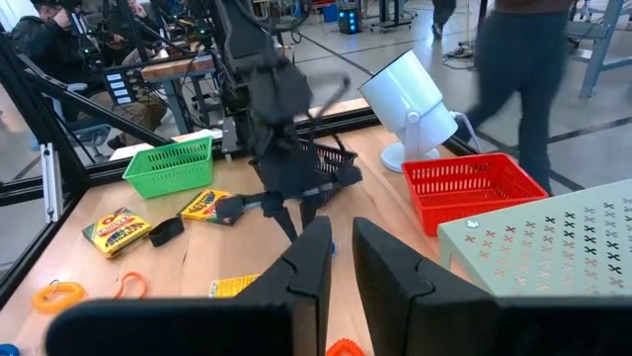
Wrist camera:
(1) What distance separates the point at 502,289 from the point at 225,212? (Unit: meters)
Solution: Best guess: 0.280 meters.
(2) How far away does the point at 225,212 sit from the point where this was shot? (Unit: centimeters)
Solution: It's roughly 36.8 centimeters from the lens.
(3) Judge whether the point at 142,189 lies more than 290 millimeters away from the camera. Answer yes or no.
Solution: yes
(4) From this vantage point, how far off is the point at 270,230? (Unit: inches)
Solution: It's 18.7 inches away.
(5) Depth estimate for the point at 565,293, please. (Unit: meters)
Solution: Somewhere near 0.184 meters.
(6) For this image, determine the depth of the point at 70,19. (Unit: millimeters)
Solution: Roughly 1662 millimeters from the viewpoint.
